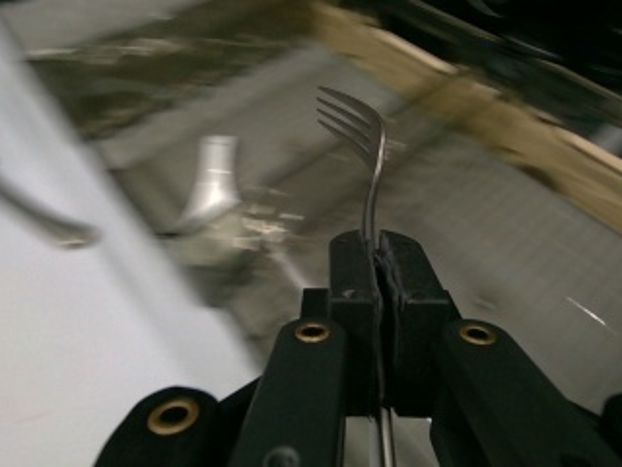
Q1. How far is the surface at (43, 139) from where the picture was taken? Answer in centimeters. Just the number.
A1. 36.0

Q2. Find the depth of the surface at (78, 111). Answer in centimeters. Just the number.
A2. 37.2

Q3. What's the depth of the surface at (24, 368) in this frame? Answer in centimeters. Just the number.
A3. 24.5

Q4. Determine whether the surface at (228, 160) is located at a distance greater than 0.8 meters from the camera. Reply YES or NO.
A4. NO

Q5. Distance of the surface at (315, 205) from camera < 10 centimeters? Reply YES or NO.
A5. NO

